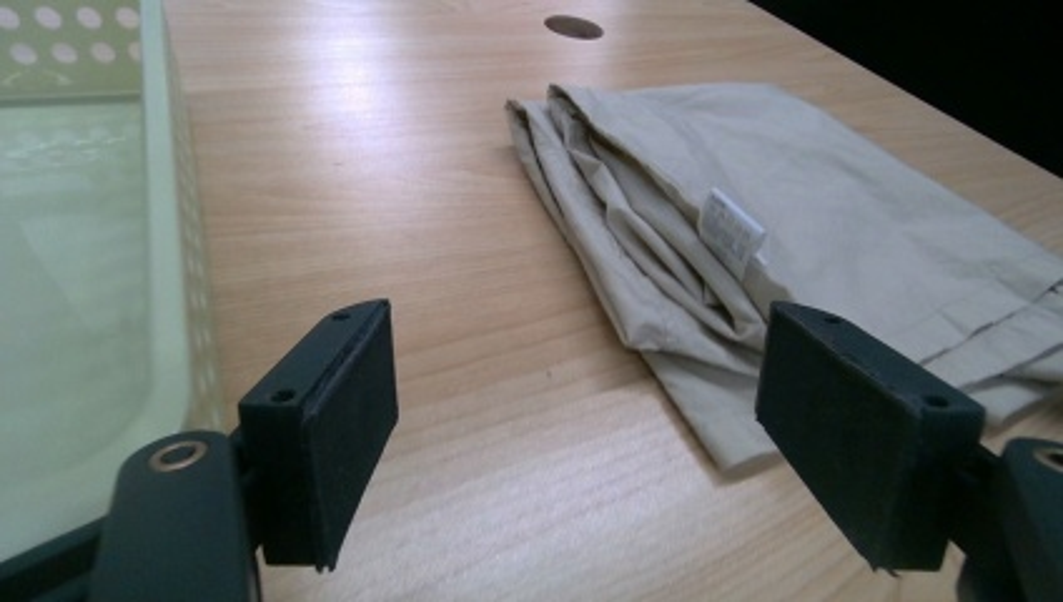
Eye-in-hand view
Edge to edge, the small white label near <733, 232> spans 0.025 meters.
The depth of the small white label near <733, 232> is 0.192 meters.
